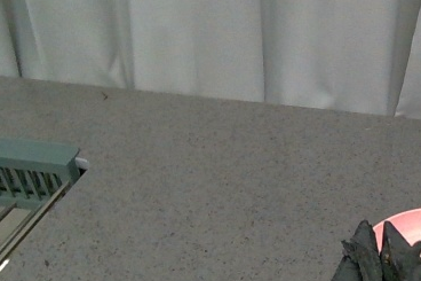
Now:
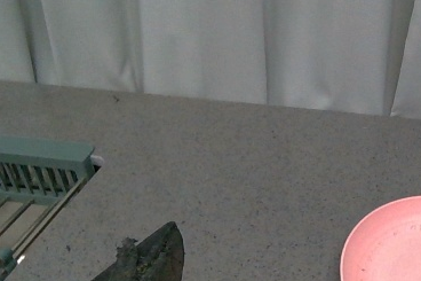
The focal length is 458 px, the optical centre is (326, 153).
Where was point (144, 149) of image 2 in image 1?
[133, 151]
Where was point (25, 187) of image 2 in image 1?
[7, 190]
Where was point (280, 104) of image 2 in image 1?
[279, 103]
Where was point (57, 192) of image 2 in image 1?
[41, 195]
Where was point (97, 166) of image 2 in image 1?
[83, 170]
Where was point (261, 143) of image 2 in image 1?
[257, 146]
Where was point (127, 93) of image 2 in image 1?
[116, 89]
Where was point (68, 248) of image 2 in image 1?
[46, 263]
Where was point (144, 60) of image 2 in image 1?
[135, 54]
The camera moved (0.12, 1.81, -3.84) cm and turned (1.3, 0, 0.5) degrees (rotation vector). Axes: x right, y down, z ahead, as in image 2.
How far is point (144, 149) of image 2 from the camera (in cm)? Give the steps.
In image 1: (133, 151)
Lens distortion: small
With the camera's turn undone = (133, 151) rotated by (-1.3, 0, -0.5) degrees = (133, 163)
Shift in y = 163 − 149 = 14 px
Pixels from centre = 163 − 153 = 10 px
Depth = (focal length × move down − pixels from centre × move ahead) ÷ shift = (458 × 1.81 − 10 × (-3.84)) ÷ 14 = (828.98 − (-38.4)) ÷ 14 = 867.38 ÷ 14 = 62.0 cm
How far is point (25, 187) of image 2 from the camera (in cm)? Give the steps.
In image 1: (7, 190)
Lens distortion: too large to triangulate
Estimated depth ≈ 63.6 cm
